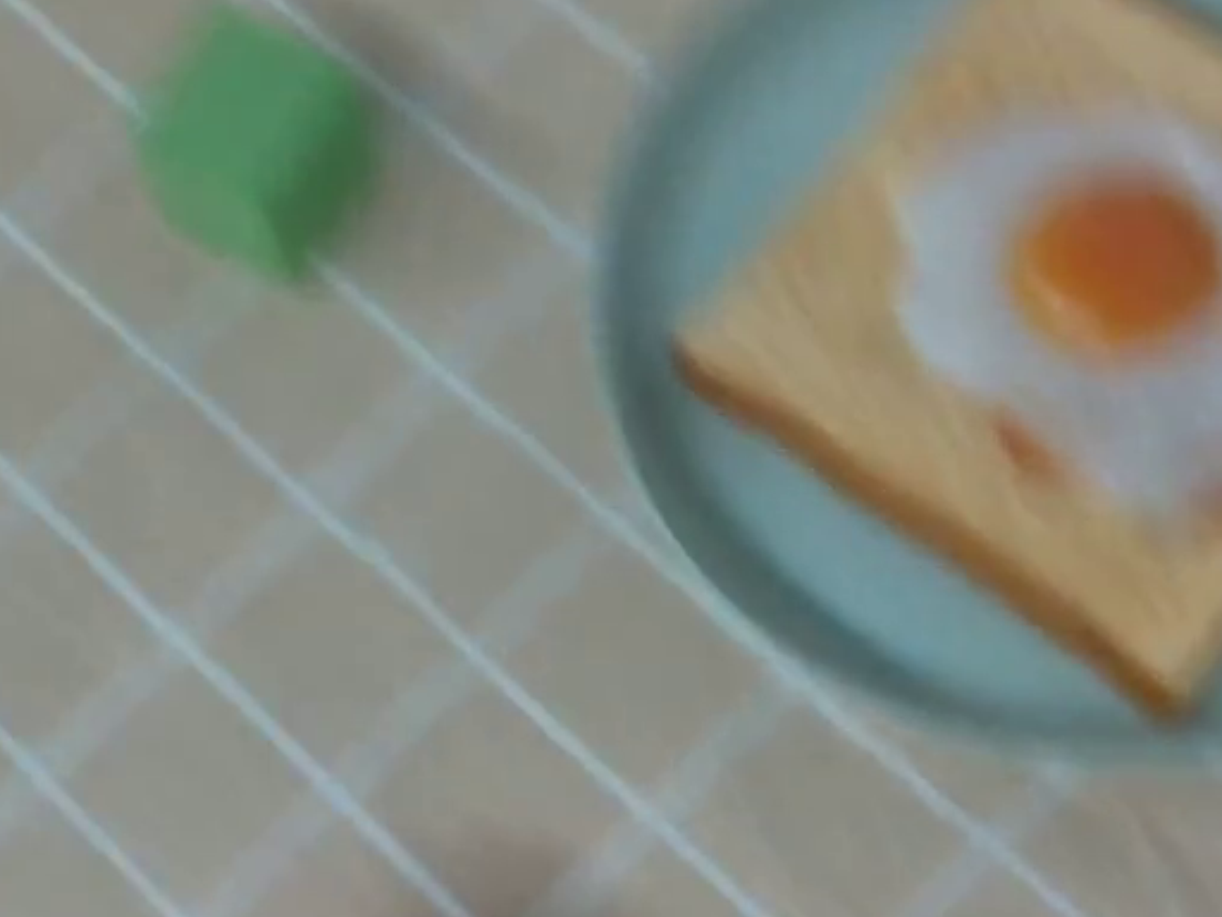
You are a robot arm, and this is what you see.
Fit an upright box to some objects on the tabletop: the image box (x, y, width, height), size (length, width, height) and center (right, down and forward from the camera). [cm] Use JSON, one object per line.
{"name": "green block", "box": [136, 5, 236, 277], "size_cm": [4.3, 4.1, 3.4], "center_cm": [-7.4, -6.0, 46.2]}

